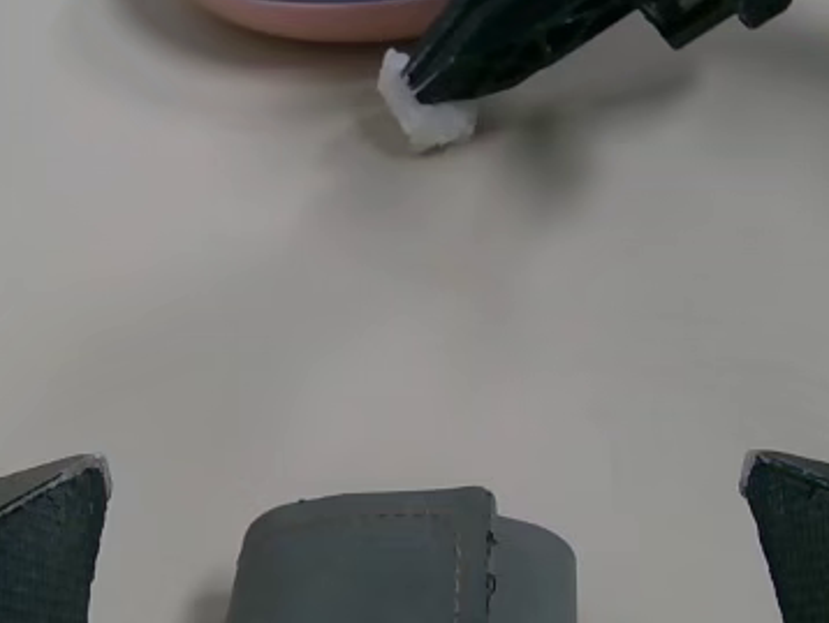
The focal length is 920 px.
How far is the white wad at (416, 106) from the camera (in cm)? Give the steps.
Actual size ≈ 3.2 cm
Endpoints: (378, 80), (463, 140)
Size in pixels = √((463 - 378)² + (140 - 80)²) = 104 px
Depth = focal length · actual size / size in pixels = 920 · 3.2 / 104 = 28.3 cm
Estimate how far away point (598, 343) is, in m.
0.223
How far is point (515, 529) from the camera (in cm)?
16.3
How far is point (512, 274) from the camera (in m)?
0.242
